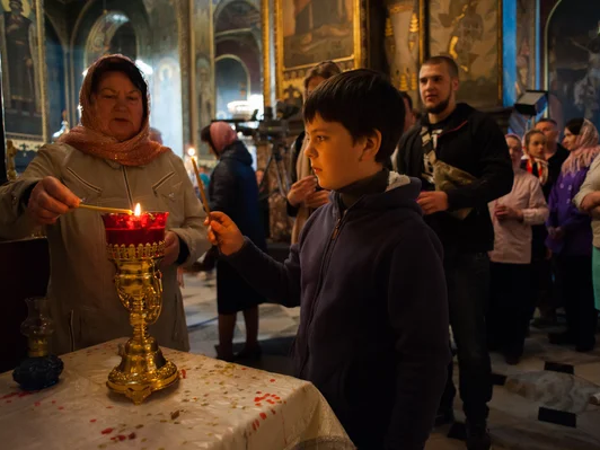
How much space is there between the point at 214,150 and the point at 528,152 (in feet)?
9.86

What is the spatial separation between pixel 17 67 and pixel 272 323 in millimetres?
3100

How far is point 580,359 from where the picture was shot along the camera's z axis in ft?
11.9

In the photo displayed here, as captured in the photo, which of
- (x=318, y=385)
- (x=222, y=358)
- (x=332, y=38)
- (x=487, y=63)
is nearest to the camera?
(x=318, y=385)

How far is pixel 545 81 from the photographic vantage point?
13.4 m

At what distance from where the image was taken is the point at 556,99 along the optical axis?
13425 millimetres

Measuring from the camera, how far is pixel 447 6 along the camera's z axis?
21.6ft

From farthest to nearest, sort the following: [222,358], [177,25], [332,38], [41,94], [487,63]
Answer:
1. [177,25]
2. [332,38]
3. [487,63]
4. [41,94]
5. [222,358]

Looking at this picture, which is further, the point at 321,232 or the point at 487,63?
the point at 487,63

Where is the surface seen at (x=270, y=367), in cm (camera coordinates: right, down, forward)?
(-22, 107, 359)

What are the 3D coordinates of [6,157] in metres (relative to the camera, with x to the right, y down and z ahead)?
(-1.24, -0.29, 2.04)

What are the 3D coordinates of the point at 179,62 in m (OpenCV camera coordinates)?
(-3.25, -4.40, 12.96)

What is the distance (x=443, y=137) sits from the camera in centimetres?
238

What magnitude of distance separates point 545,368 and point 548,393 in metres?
0.46

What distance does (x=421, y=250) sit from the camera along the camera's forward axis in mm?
1106

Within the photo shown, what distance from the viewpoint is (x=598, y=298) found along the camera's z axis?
282 centimetres

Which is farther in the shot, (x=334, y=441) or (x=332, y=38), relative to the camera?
(x=332, y=38)

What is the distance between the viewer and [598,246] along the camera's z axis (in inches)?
113

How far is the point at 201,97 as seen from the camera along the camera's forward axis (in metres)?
13.1

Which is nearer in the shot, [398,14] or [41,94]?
[41,94]

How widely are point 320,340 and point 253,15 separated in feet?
64.4

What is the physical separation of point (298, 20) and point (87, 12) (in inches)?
347

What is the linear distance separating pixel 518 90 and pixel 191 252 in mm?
7545
